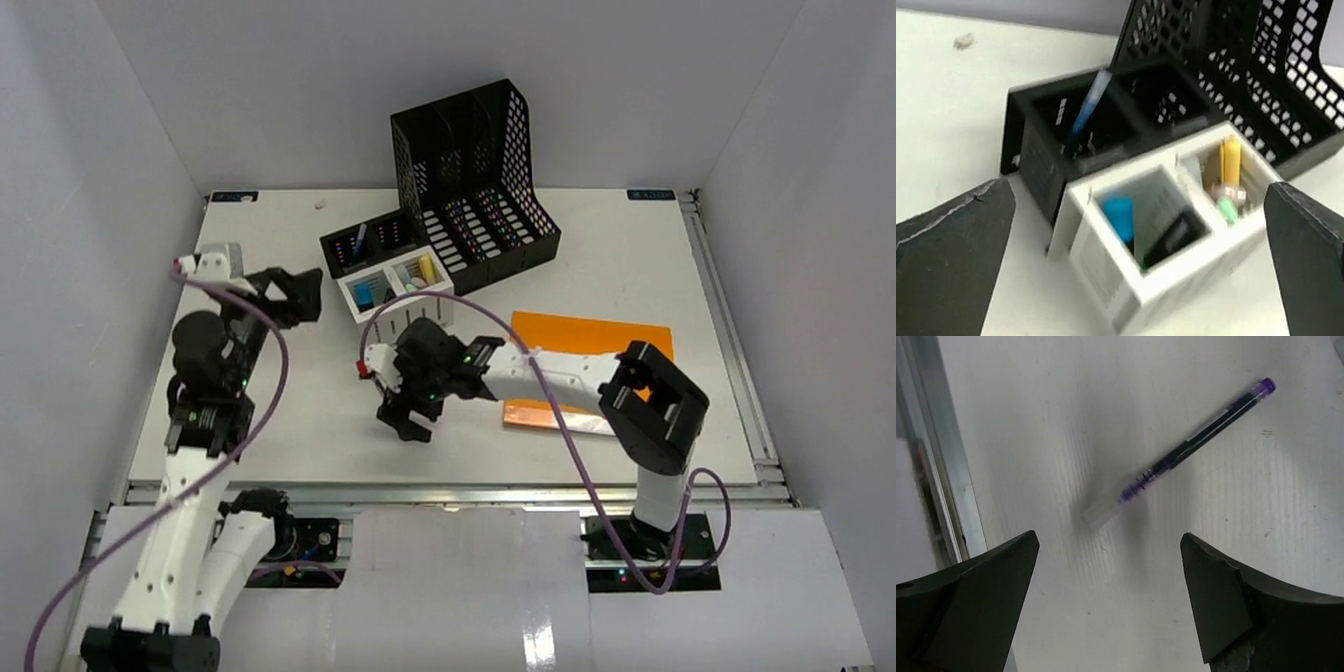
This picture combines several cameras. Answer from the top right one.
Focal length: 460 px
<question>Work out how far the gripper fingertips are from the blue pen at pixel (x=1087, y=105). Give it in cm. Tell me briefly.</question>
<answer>29.8 cm, roughly.</answer>
